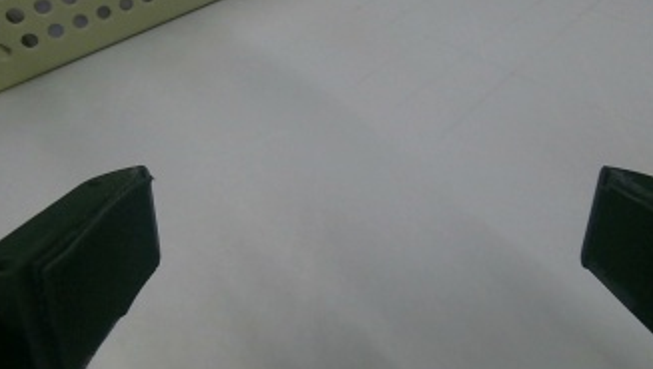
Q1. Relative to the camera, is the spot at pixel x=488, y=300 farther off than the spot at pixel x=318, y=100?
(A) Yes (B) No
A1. B

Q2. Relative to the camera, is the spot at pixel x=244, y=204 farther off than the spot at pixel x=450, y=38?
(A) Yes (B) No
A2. B

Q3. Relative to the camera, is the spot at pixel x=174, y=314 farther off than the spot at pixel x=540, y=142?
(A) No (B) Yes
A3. A

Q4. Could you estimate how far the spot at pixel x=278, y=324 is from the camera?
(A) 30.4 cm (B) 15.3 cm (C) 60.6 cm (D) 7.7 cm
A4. B

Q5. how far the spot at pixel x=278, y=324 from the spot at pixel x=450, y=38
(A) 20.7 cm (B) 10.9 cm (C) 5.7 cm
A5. A

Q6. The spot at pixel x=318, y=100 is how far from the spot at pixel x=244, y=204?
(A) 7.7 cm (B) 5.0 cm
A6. A

